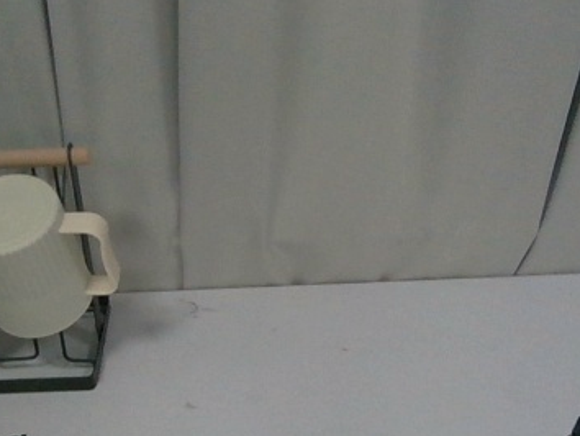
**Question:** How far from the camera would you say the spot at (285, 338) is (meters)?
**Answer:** Roughly 0.561 m from the viewpoint.

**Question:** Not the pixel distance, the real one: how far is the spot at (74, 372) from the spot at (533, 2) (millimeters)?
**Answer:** Straight line: 452 mm.

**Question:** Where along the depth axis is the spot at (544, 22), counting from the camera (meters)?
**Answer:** Its depth is about 0.537 m.

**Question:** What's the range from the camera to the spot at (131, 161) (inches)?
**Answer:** Around 21.5 in.

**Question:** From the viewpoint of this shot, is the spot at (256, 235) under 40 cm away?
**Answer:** no

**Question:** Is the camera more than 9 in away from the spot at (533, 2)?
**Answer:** yes

